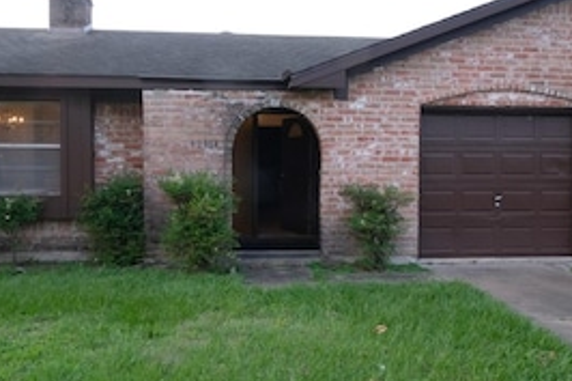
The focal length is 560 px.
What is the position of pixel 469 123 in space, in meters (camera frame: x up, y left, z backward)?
(1.02, -2.78, -8.42)

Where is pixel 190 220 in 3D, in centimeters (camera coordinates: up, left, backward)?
(-38, 124, -719)

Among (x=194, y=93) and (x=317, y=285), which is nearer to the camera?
(x=317, y=285)

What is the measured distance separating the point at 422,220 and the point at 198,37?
19.4ft

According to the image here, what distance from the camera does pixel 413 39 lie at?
25.8 ft

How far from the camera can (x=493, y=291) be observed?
251 inches

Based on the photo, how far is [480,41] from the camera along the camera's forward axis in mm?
8174

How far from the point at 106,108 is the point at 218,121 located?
6.11 feet

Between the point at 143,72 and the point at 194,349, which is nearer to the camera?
the point at 194,349

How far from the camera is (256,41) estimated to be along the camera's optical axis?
10925 mm

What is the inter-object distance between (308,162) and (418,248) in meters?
3.50

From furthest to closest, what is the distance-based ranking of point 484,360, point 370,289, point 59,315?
point 370,289 > point 59,315 > point 484,360

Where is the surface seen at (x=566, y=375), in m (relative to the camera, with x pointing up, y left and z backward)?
(-1.26, -1.91, -3.81)

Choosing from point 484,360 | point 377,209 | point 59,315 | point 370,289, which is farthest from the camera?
point 377,209

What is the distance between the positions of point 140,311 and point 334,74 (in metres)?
4.18

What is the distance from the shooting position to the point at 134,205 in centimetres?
777

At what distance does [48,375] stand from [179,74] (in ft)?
17.1

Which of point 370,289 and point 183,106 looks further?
point 183,106

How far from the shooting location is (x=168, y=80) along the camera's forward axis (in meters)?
7.87

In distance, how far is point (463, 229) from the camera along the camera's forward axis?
8.44m

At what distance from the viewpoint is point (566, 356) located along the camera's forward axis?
13.6ft

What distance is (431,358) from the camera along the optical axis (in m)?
4.06

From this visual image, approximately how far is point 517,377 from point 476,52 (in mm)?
5676
